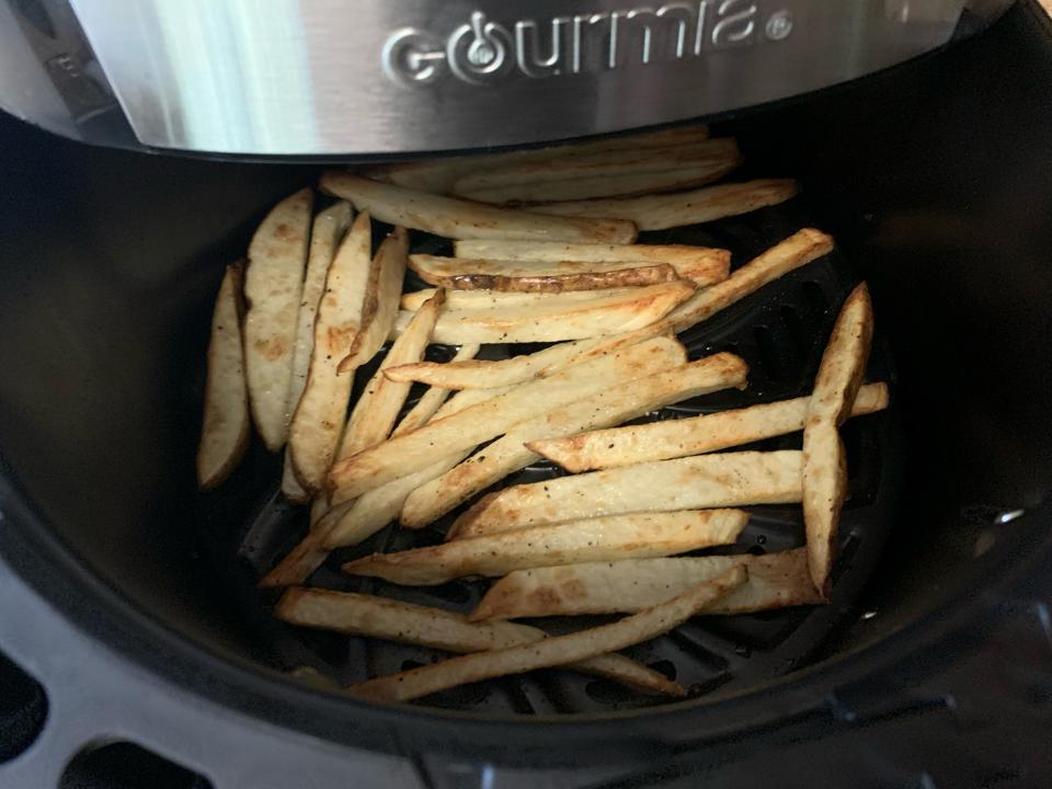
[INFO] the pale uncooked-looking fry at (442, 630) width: 9mm
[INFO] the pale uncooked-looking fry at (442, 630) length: 100mm
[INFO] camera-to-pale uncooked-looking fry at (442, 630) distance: 328mm
